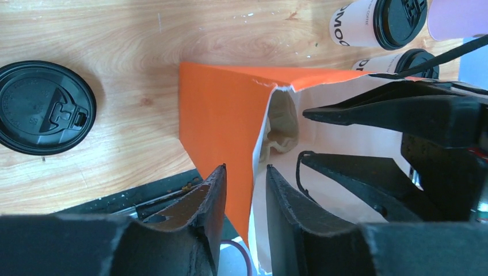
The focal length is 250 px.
**Question:** Measured only along the gripper's pointing direction, how far away from the fingertips is the takeout coffee at (373,23) (cm)?
**Answer:** 26.3 cm in the pointing direction.

**Question:** how far ahead along the gripper direction is the lid at (48,104)
[cm]
**Answer:** About 10.7 cm.

**Question:** Is the lid at (48,104) right of the gripper or left of it?
**Answer:** I'd say left.

**Question:** Compute the lateral displacement of the takeout coffee at (373,23) from the center of the fingertips. [cm]
**Answer:** That's 17.5 cm right.

